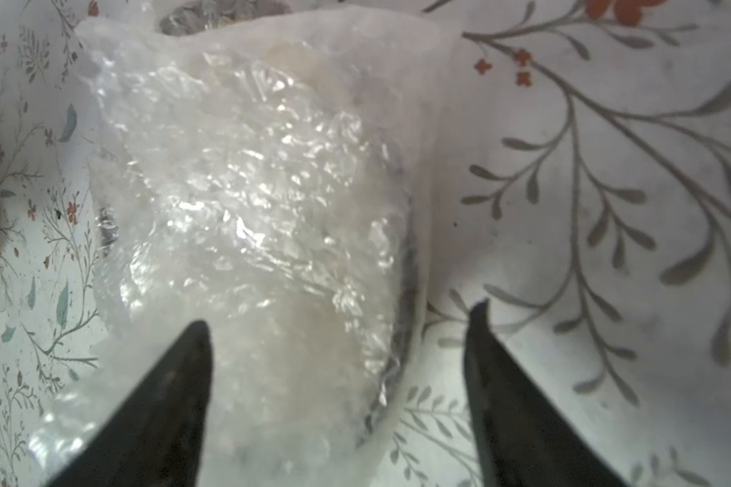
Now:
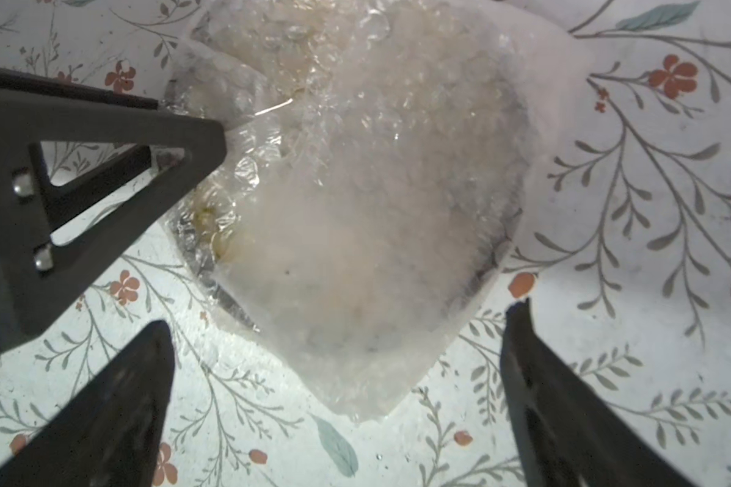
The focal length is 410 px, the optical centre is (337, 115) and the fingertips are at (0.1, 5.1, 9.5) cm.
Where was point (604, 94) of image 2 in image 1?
[525, 58]
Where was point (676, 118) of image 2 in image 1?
[651, 55]
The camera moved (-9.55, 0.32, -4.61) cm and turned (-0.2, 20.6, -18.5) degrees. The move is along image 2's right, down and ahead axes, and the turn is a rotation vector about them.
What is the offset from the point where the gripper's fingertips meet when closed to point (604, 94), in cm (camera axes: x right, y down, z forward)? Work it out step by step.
Match in image 1: (525, 58)
Lens distortion: small
Without the rotation = (525, 58) rotated by (0.2, -20.6, 18.5) degrees = (376, 96)
Disparity in x = 376 − 604 = -228 px
Pixels from centre = 376 − 337 = 39 px
Depth = (focal length × move right − pixels from centre × move ahead) / disparity = (410 × (-9.55) − 39 × (-4.61)) / (-228) = (-3915.5 − (-179.79)) / (-228) = -3735.71 / (-228) = 16.4 cm
Right of the camera = (x − centre x) × depth / focal length = (604 − 337) × 16.4 / 410 = 10.7 cm
Down from the camera = (y − centre y) × depth / focal length = (94 − 115) × 16.4 / 410 = -0.8 cm
From the fingertips = (right, down, depth) − fingertips = (10.7, -0.8, 16.4) − (0.1, 5.1, 9.5) = (10.6, -5.9, 6.9) cm
Would the fingertips close on that exact spot? no
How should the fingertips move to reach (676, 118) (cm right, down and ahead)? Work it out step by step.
Match in image 1: (651, 55)
Lens distortion: small
Without the rotation = (651, 55) rotated by (0.2, -20.6, 18.5) degrees = (465, 128)
Disparity in x = 465 − 676 = -211 px
Pixels from centre = 465 − 337 = 128 px
Depth = (focal length × move right − pixels from centre × move ahead) / disparity = (410 × (-9.55) − 128 × (-4.61)) / (-211) = (-3915.5 − (-590.08)) / (-211) = -3325.42 / (-211) = 15.8 cm
Right of the camera = (x − centre x) × depth / focal length = (676 − 337) × 15.8 / 410 = 13.1 cm
Down from the camera = (y − centre y) × depth / focal length = (118 − 115) × 15.8 / 410 = 0.1 cm
From the fingertips = (right, down, depth) − fingertips = (13.1, 0.1, 15.8) − (0.1, 5.1, 9.5) = (13.0, -5.0, 6.3) cm
Would the fingertips close on that exact spot? no
